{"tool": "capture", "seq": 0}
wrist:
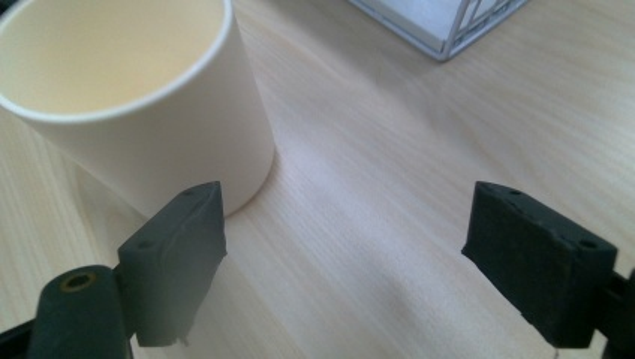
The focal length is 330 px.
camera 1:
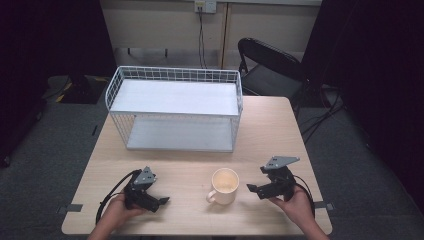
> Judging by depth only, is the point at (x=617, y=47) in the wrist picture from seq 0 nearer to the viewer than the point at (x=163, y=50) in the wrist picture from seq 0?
No
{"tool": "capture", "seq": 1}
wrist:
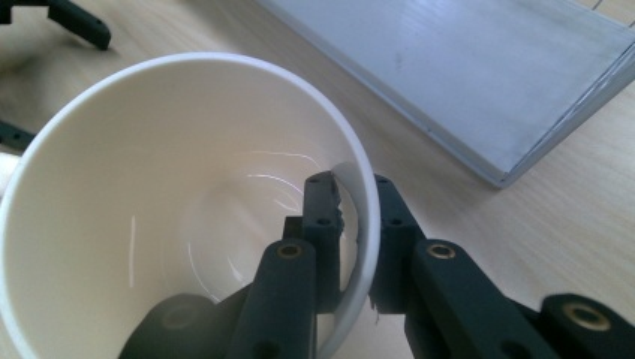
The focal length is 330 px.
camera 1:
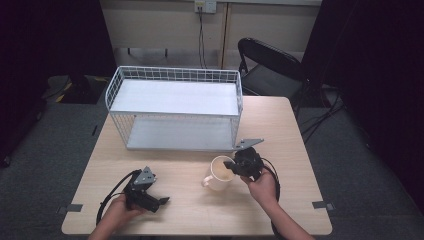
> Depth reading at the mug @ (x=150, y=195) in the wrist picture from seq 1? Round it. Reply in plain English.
Somewhere near 0.15 meters.
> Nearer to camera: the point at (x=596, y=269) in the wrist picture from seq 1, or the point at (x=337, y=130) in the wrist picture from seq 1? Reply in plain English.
The point at (x=337, y=130) in the wrist picture from seq 1, by the look of it.
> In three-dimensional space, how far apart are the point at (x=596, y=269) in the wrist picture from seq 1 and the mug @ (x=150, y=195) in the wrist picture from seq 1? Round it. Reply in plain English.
roughly 0.22 meters
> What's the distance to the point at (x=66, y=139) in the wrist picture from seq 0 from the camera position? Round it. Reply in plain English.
Depth: 0.10 meters.
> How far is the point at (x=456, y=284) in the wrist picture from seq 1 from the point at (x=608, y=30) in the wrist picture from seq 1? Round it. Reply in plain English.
That's roughly 0.26 meters.
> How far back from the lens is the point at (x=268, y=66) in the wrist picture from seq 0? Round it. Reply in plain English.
That's 0.22 meters.
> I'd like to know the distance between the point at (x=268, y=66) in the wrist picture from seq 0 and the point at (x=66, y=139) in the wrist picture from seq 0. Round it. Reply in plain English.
Approximately 0.14 meters.
